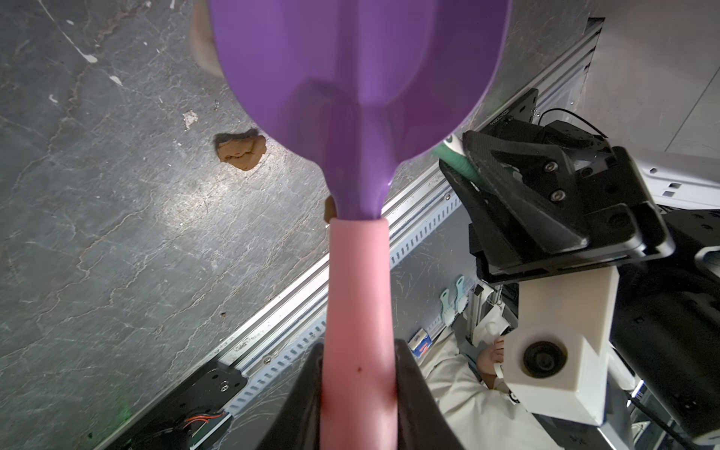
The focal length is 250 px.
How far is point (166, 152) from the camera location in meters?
0.174

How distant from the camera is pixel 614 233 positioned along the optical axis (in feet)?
0.410

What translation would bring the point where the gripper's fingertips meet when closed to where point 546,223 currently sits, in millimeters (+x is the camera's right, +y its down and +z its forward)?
(98, -46, 36)

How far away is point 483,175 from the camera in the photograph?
0.132m

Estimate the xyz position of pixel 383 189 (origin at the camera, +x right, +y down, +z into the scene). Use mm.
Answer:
(7, -7, 72)

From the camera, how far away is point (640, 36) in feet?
1.451

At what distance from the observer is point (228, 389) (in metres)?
0.303

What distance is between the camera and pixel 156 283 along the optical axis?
21.0 cm

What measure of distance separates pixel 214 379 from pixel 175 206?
0.153 metres

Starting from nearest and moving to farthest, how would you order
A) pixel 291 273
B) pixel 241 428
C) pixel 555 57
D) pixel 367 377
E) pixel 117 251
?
pixel 367 377, pixel 117 251, pixel 291 273, pixel 241 428, pixel 555 57

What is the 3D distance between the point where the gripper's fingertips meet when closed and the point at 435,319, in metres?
0.657

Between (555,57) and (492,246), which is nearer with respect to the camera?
(492,246)

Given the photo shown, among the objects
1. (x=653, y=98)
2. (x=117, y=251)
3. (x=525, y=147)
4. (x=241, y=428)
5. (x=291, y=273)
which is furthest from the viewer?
(x=653, y=98)

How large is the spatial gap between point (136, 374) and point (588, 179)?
1.291 ft

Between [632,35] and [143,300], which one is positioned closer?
[143,300]

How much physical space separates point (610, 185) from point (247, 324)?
0.337 m

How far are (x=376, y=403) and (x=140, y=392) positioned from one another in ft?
1.022

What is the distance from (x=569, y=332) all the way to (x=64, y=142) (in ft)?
0.932

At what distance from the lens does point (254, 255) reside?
0.835ft

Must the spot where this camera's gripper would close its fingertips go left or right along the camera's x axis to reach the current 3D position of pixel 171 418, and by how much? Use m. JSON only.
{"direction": "left", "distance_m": 0.049}

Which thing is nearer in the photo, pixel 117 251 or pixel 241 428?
pixel 117 251

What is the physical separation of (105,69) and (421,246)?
41.9 centimetres

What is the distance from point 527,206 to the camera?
0.428 feet

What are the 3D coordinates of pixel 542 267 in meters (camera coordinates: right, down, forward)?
(0.114, 0.031, 0.157)

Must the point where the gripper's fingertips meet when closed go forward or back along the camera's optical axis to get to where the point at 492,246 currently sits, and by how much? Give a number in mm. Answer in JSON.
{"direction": "forward", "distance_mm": 61}

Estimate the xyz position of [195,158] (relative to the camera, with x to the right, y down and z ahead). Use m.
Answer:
(-0.121, -0.040, 0.186)

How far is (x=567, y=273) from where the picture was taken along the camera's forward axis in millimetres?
147
